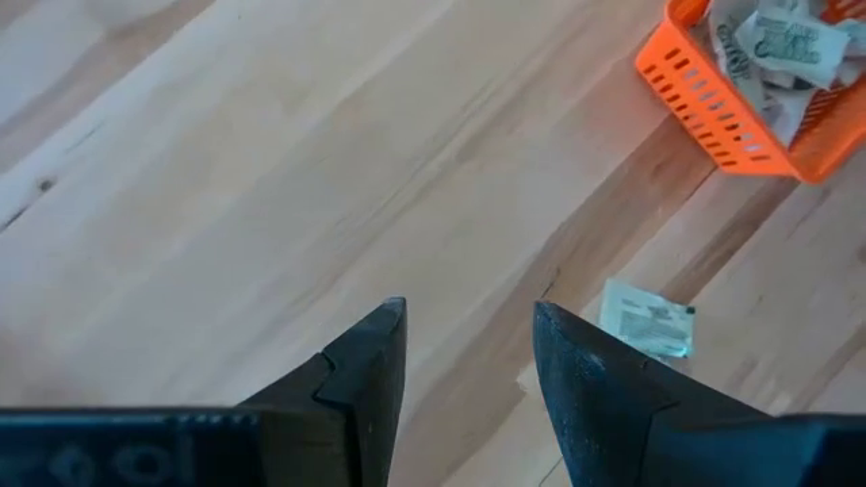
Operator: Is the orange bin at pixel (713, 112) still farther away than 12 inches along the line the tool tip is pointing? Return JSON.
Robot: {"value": false}
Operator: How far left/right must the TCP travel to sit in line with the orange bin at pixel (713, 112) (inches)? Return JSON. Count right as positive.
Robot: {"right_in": 5.3}
